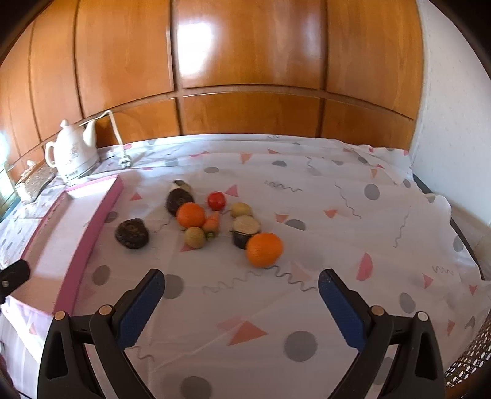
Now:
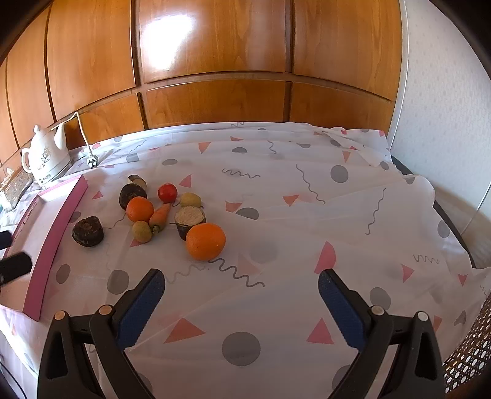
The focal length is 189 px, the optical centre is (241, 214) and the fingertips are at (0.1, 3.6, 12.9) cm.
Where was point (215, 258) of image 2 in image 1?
[271, 265]
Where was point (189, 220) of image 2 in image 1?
[248, 229]
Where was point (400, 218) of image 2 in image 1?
[422, 234]
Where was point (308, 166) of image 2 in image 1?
[345, 183]
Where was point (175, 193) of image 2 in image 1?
[224, 201]
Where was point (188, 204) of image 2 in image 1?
[242, 214]
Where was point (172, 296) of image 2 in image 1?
[231, 301]
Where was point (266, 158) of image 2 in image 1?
[305, 173]
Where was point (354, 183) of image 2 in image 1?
[385, 201]
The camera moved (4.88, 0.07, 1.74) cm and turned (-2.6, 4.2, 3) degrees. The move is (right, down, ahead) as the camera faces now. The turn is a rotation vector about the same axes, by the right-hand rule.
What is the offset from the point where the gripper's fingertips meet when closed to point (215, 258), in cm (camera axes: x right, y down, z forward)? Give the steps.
Same point in image 1: (271, 265)
Lens distortion: small
With the camera's turn undone = (271, 265) rotated by (2.6, -4.2, -3) degrees = (259, 254)
Disparity in x = 259 - 215 = 44 px
Pixels from centre = 259 - 241 = 18 px
Depth = (focal length * move right - pixels from centre * move ahead) / disparity = (189 * 4.88 - 18 * 1.74) / 44 = (922.32 - 31.32) / 44 = 891 / 44 = 20.2 cm
Right of the camera = (x - centre x) * depth / focal length = (215 - 241) * 20.2 / 189 = -2.8 cm
Down from the camera = (y - centre y) * depth / focal length = (258 - 214) * 20.2 / 189 = 4.7 cm
Offset = (right, down, depth) - fingertips = (-2.8, 4.7, 20.2) - (0.1, 3.6, 12.9) = (-2.9, 1.1, 7.3) cm
Between the fingers? no
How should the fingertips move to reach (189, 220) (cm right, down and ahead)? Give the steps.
Same point in image 1: (248, 229)
Lens distortion: small
With the camera's turn undone = (248, 229) rotated by (2.6, -4.2, -3) degrees = (235, 220)
Disparity in x = 235 - 189 = 46 px
Pixels from centre = 235 - 241 = -6 px
Depth = (focal length * move right - pixels from centre * move ahead) / disparity = (189 * 4.88 - (-6) * 1.74) / 46 = (922.32 - (-10.44)) / 46 = 932.76 / 46 = 20.3 cm
Right of the camera = (x - centre x) * depth / focal length = (189 - 241) * 20.3 / 189 = -5.6 cm
Down from the camera = (y - centre y) * depth / focal length = (220 - 214) * 20.3 / 189 = 0.6 cm
Offset = (right, down, depth) - fingertips = (-5.6, 0.6, 20.3) - (0.1, 3.6, 12.9) = (-5.7, -3.0, 7.4) cm
Between the fingers? no
